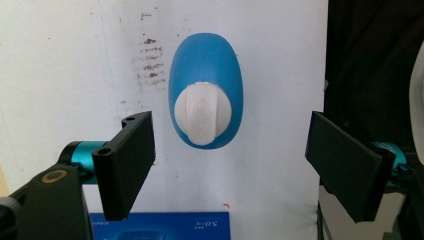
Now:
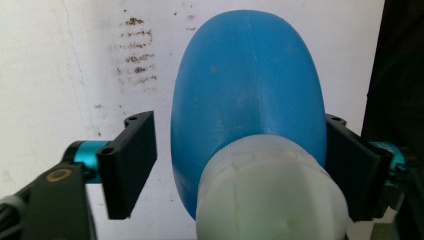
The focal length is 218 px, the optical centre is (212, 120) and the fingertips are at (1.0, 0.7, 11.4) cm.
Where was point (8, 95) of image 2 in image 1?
[61, 95]
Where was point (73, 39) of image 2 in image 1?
[108, 55]
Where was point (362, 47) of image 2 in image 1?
[315, 54]
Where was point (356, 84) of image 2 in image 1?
[314, 82]
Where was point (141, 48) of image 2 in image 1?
[154, 59]
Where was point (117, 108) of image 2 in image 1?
[136, 103]
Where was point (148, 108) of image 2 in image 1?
[159, 103]
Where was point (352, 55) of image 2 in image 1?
[308, 60]
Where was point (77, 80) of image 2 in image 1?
[109, 83]
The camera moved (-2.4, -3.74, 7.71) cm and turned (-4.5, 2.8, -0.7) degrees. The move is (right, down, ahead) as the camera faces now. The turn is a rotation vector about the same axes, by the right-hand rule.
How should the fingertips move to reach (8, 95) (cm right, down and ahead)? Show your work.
In image 1: (61, 95)
Lens distortion: small
Corrected for the turn = (61, 95) rotated by (4.5, -2.8, 0.7) degrees = (43, 74)
Parallax in x = 43 − 8 = 35 px
Pixels from centre = 43 − 212 = -169 px
Depth = (focal length × move right − pixels from centre × move ahead) / parallax = (218 × (-2.4) − (-169) × 7.71) / 35 = (-523.2 − (-1302.99)) / 35 = 779.79 / 35 = 22.3 cm
Right of the camera ≈ -21.1 cm
Down from the camera ≈ -2.5 cm
From the fingertips = (right, down, depth) − fingertips = (-21.1, -2.5, 22.3) − (1.0, 0.7, 11.4) = (-22.1, -3.2, 10.9) cm
Would closing now pinch that exact spot? no
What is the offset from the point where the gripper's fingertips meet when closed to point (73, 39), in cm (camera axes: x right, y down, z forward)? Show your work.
In image 1: (108, 55)
Lens distortion: small
Corrected for the turn = (108, 55) rotated by (4.5, -2.8, 0.7) degrees = (92, 33)
Parallax in x = 92 − 73 = 19 px
Pixels from centre = 92 − 212 = -120 px
Depth = (focal length × move right − pixels from centre × move ahead) / parallax = (218 × (-2.4) − (-120) × 7.71) / 19 = (-523.2 − (-925.2)) / 19 = 402 / 19 = 21.2 cm
Right of the camera ≈ -13.7 cm
Down from the camera ≈ -7.9 cm
From the fingertips = (right, down, depth) − fingertips = (-13.7, -7.9, 21.2) − (1.0, 0.7, 11.4) = (-14.7, -8.6, 9.8) cm
Would closing now pinch that exact spot? no
